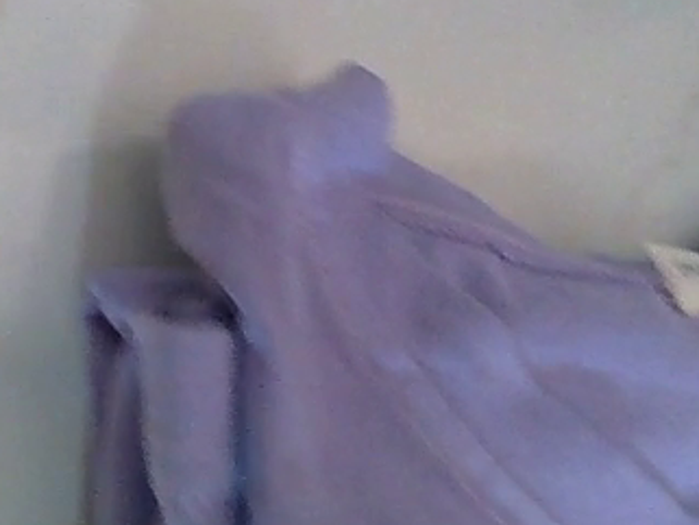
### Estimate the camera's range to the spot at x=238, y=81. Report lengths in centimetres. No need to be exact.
Roughly 15 cm from the viewpoint.

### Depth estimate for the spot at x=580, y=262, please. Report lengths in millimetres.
162 mm or so.

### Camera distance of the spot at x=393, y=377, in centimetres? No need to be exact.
Looks like 13 cm.

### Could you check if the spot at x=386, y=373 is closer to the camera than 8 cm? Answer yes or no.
no

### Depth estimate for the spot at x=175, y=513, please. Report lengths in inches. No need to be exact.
Roughly 4 in.

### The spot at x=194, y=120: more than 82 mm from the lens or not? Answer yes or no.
yes

